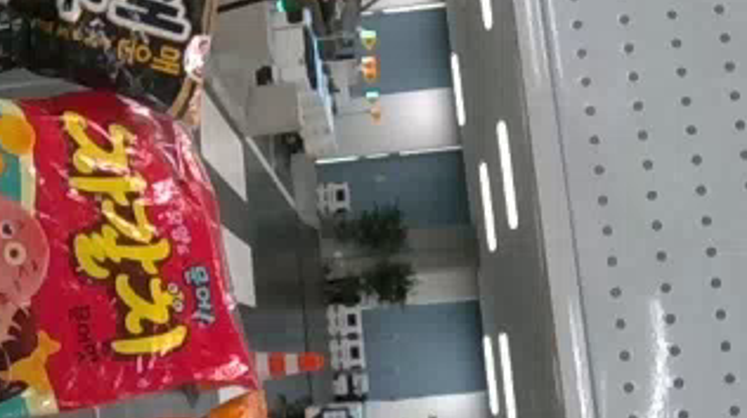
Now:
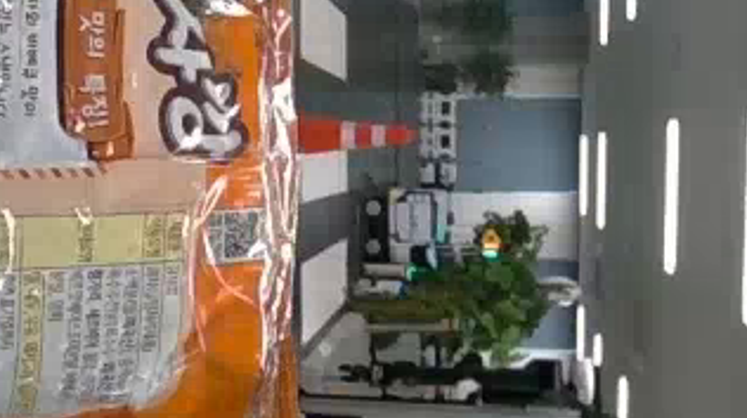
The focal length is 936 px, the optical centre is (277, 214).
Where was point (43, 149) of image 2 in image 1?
out of view
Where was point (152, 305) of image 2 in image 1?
out of view
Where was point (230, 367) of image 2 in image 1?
out of view
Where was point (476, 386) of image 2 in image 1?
out of view
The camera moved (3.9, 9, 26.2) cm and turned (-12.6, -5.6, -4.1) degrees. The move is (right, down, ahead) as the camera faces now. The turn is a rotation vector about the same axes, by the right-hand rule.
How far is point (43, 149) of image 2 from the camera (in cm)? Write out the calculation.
In image 1: out of view, so can't triangulate
Estimated depth ≈ 20.3 cm
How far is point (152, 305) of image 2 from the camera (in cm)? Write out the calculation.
In image 1: out of view, so can't triangulate
Estimated depth ≈ 22.3 cm
